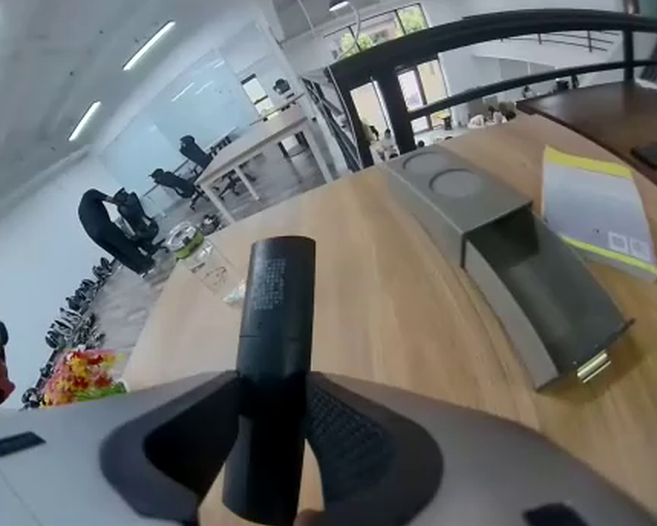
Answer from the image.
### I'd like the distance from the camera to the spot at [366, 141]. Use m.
About 0.752 meters

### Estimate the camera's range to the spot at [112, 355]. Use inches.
About 9.9 inches

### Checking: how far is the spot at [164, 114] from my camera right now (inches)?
About 141.6 inches

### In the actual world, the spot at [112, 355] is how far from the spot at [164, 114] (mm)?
About 5627 millimeters

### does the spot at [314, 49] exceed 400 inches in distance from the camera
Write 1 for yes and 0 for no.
0

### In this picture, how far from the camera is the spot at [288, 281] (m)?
About 0.113 meters

